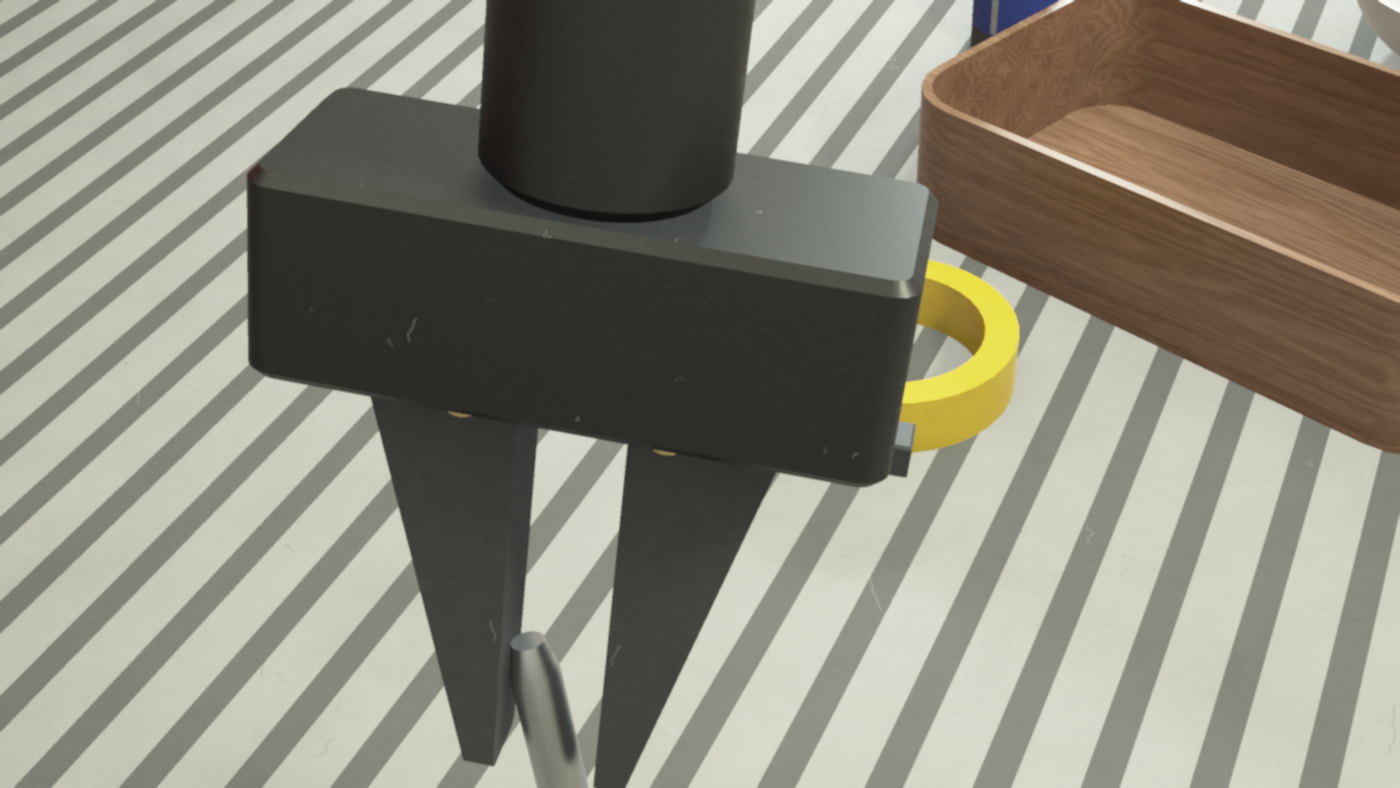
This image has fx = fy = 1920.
- Less than 63 cm from the camera: is that where the point at x=499, y=477 is?
= Yes
- Depth check: is the point at x=1128, y=171 in front of the point at x=921, y=391 from the camera's point of view?
= No
- Would you say the point at x=1106, y=153 is behind the point at x=183, y=399, depth-wise, from the camera's view?
= Yes
- Is the point at x=355, y=432 more distant from the camera than 100 cm?
= No
- Taking depth into account, what's the distance between the point at x=330, y=531 and the point at x=921, y=391? Use centimetres. Roughly is fine. Leave out the unit.
= 22
